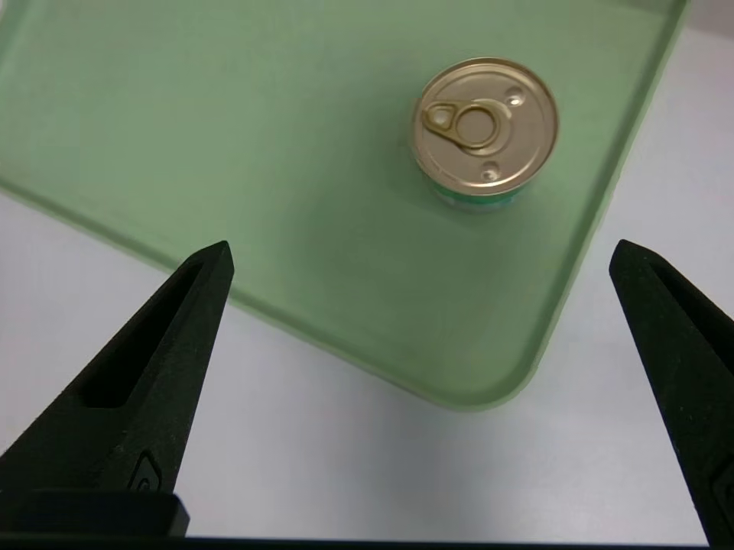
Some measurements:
the depth at point <498, 214>?
254 mm
the depth at point <58, 85>?
318 mm
the depth at the can seen at <485, 130>?
226 mm
